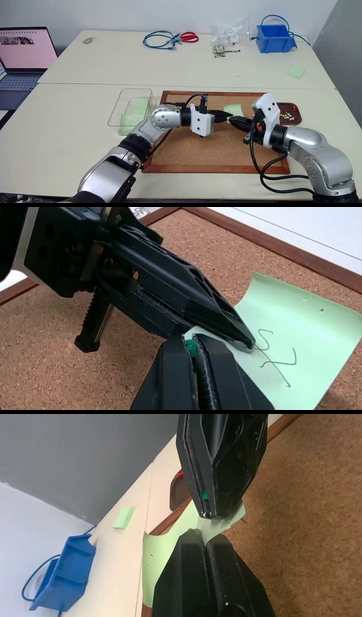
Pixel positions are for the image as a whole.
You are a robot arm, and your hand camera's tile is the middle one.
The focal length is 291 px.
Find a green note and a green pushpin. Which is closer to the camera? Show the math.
Green note: at (303, 339), depth ~ 12.1 cm
Green pushpin: at (188, 343), depth ~ 9.4 cm
Comparison: 9.4 < 12.1
Closer: green pushpin
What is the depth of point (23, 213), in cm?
11.1
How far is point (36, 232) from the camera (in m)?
0.124
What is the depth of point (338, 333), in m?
0.126
